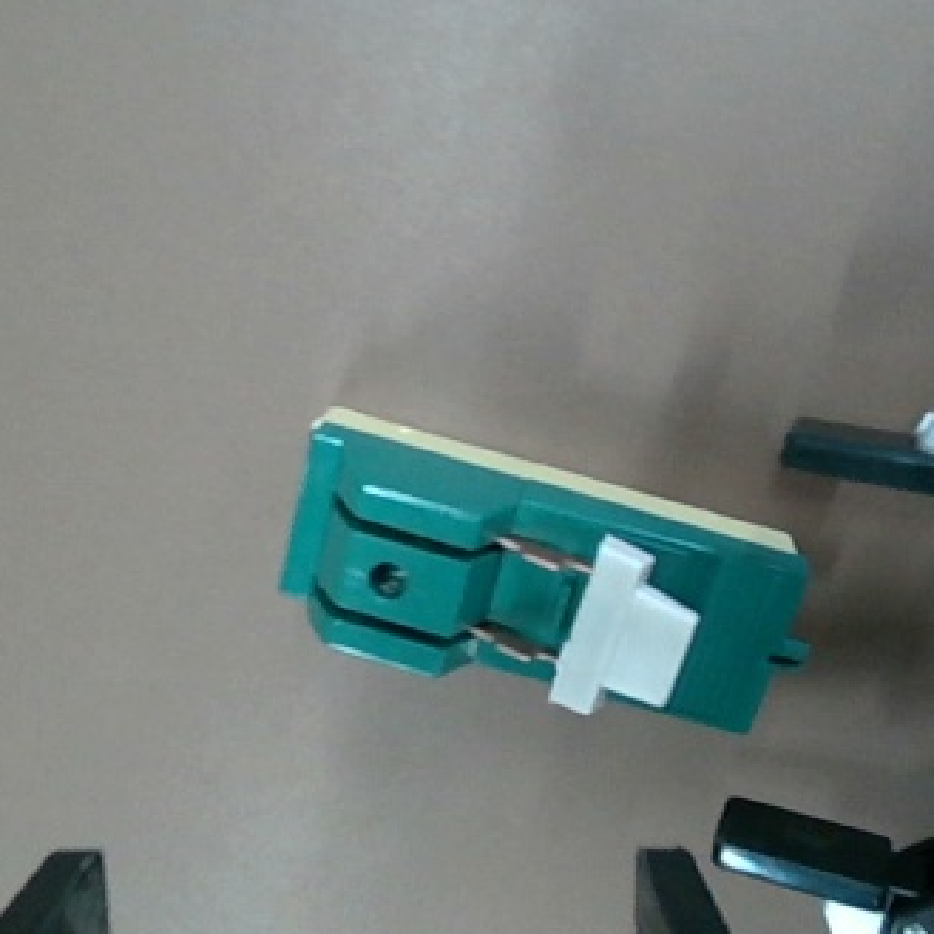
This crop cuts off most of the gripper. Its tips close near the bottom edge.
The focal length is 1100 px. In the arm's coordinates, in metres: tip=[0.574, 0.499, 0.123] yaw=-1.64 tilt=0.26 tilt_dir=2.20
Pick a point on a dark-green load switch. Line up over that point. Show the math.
Dark-green load switch: at (444, 555)
Spot straight below the gripper: (466, 663)
Error right in the picture ~ -0.004 m
Error up in the picture ~ 0.027 m
Picture right, in the arm's axes = (cos(yaw), sin(yaw)) = (cos(-1.64), sin(-1.64)) = (-0.069, -0.998)
Picture up, in the arm's axes = (-sin(yaw), cos(yaw)) = (0.998, -0.069)
Move = error right * picture right + error up * picture up = -0.004 * (-0.069, -0.998) + 0.027 * (0.998, -0.069) = (0.027, 0.002) m
Target = tip + move = (0.574, 0.499) + (0.027, 0.002) = (0.601, 0.501) m
Length of the move = sqrt(0.027**2 + 0.002**2) = 0.027 m
Lined up before moving (within 0.02 m)? 0.027 >= 0.02, so no
